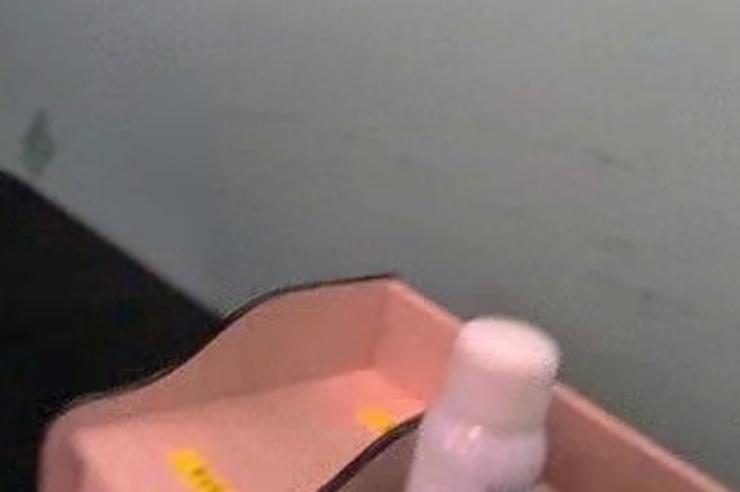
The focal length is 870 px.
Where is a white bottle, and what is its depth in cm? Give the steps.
Position in the image: (481, 442)
Edges: (417, 451), (535, 486)
Size in the image = sqrt((535 - 417)^2 + (486 - 451)^2) = 123 px
Physical size: about 4.1 cm
Depth = focal length * physical size / size in the image = 870 * 4.1 / 123 = 29.0 cm
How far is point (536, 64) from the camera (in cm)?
46.6
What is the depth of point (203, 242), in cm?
71.3
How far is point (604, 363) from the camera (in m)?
0.464
